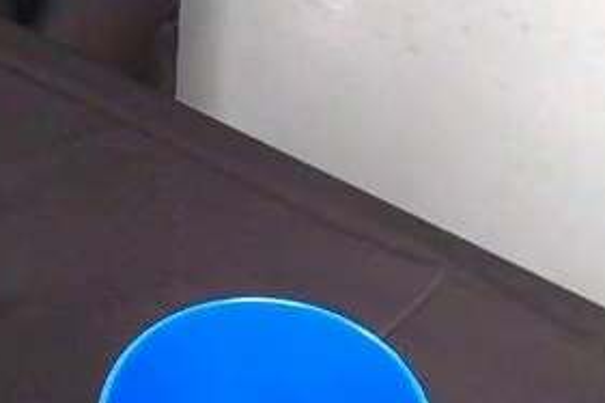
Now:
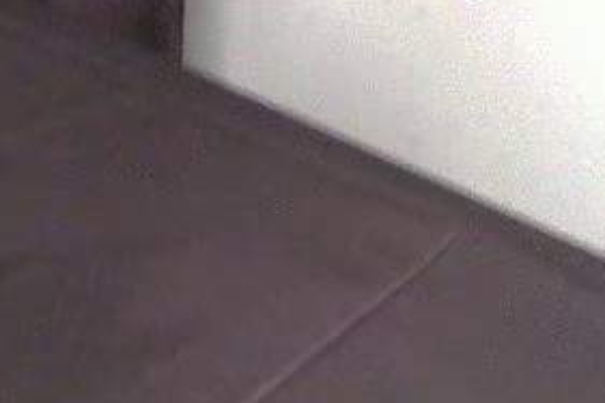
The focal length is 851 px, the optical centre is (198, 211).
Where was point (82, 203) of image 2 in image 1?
[74, 244]
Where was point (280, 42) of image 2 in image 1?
[274, 73]
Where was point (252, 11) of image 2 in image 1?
[247, 43]
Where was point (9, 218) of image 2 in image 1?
[1, 259]
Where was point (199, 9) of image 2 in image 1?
[193, 39]
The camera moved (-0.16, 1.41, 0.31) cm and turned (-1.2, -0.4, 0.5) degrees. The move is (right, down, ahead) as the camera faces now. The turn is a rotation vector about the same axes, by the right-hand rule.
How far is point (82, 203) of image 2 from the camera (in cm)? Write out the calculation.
Same point in image 1: (74, 244)
Lens distortion: small
With the camera's turn undone = (74, 244) rotated by (1.2, 0.4, -0.5) degrees = (80, 227)
Parallax in y = 227 - 203 = 24 px
Pixels from centre = 227 - 211 = 16 px
Depth = (focal length * move down - pixels from centre * move ahead) / parallax = (851 * 1.41 - 16 * 0.31) / 24 = (1199.91 - 4.96) / 24 = 1194.95 / 24 = 49.8 cm
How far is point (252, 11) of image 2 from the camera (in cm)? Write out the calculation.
Same point in image 1: (247, 43)
Lens distortion: small
With the camera's turn undone = (247, 43) rotated by (1.2, 0.4, -0.5) degrees = (252, 24)
Parallax in y = 24 - 11 = 13 px
Pixels from centre = 24 - 211 = -187 px
Depth = (focal length * move down - pixels from centre * move ahead) / parallax = (851 * 1.41 - (-187) * 0.31) / 13 = (1199.91 - (-57.97)) / 13 = 1257.88 / 13 = 96.8 cm
